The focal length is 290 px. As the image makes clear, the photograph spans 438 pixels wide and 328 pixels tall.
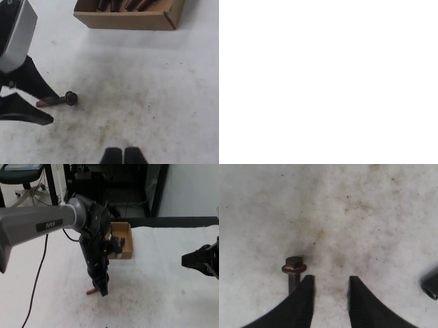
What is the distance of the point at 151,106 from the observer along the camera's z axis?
0.353 meters

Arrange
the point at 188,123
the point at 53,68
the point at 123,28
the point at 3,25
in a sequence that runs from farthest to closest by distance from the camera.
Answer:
1. the point at 53,68
2. the point at 123,28
3. the point at 188,123
4. the point at 3,25

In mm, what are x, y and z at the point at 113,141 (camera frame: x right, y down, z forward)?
(4, 74, 360)

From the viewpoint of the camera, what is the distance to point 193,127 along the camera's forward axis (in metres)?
0.317

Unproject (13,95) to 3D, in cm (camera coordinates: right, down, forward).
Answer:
(-10.5, 1.5, 32.5)

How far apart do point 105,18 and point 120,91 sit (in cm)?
10.6

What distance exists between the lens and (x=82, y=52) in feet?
1.476

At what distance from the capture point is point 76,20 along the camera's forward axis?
0.487m

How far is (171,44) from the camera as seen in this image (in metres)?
0.375

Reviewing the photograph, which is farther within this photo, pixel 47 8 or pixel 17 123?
pixel 47 8

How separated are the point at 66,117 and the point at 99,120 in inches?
2.25

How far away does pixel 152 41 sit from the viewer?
0.392 metres

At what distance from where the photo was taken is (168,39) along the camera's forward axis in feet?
1.246

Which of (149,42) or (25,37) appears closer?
(25,37)

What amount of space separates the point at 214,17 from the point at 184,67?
0.244ft

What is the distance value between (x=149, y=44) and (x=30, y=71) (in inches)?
6.26

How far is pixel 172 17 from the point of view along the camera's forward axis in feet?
1.185

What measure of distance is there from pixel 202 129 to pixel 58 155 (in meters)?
0.193

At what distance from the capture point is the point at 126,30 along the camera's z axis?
1.387ft

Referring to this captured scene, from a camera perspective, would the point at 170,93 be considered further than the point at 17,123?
No

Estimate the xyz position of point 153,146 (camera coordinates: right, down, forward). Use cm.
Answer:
(5.0, 7.4, 33.1)

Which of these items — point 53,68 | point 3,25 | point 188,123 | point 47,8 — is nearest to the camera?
point 3,25
